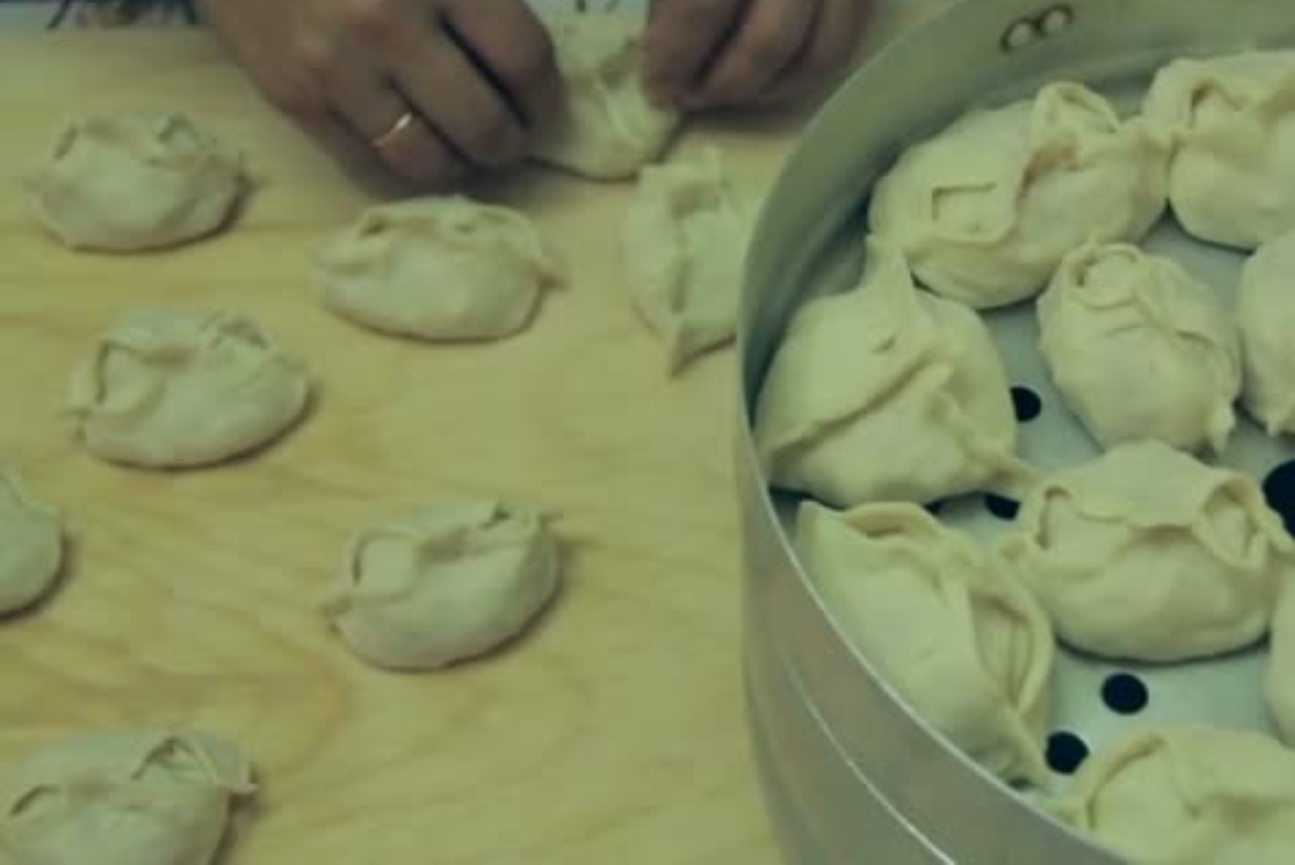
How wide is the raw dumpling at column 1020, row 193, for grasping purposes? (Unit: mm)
46 mm
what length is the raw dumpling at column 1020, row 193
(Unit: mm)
80 mm
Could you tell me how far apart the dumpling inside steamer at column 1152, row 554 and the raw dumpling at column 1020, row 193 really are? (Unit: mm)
112 mm
